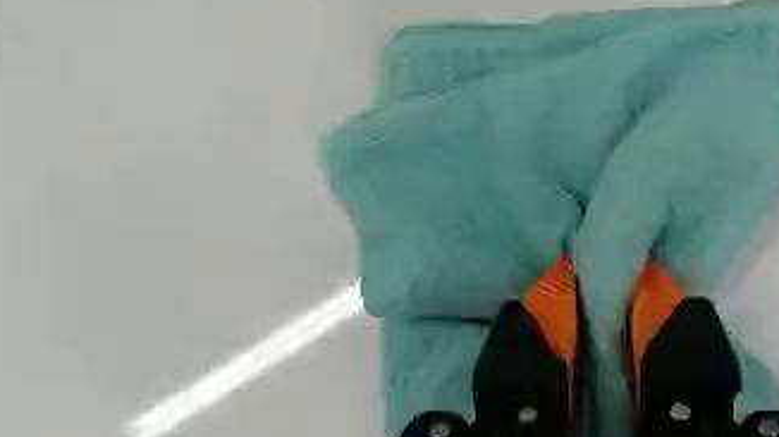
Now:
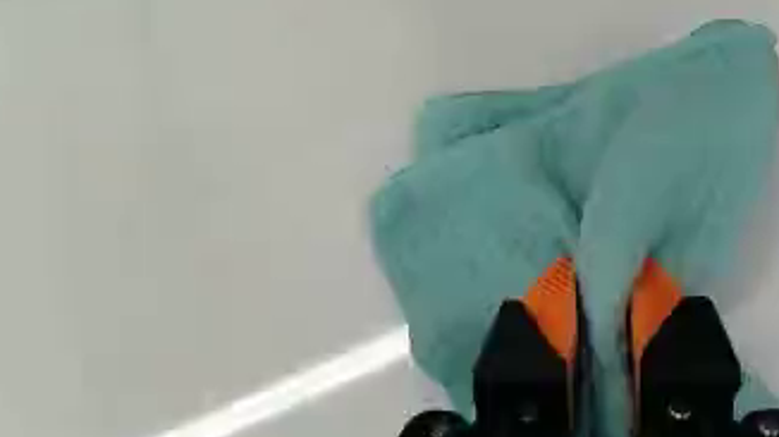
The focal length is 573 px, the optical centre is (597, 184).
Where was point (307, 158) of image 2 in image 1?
out of view
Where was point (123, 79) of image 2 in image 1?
out of view
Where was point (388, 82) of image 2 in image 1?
out of view
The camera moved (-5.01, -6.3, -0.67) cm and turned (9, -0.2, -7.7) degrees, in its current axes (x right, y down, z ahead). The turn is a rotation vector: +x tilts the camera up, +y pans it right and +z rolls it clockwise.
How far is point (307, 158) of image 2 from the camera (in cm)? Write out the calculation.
Match in image 1: out of view, so can't triangulate
Depth ~ 26.1 cm
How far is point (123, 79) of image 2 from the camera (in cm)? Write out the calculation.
Match in image 1: out of view, so can't triangulate
Depth ~ 27.8 cm
